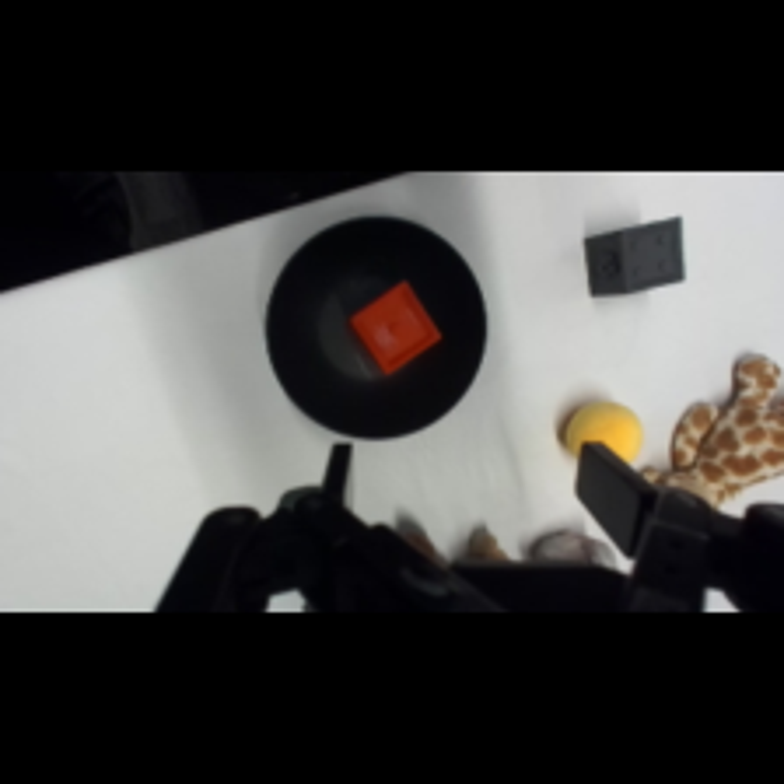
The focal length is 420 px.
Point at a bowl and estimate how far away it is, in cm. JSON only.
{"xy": [320, 274], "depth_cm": 36.5}
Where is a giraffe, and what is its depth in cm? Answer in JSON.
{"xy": [736, 428], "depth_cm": 42.4}
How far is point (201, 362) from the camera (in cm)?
38.3
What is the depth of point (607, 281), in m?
0.393
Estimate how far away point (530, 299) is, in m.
0.412
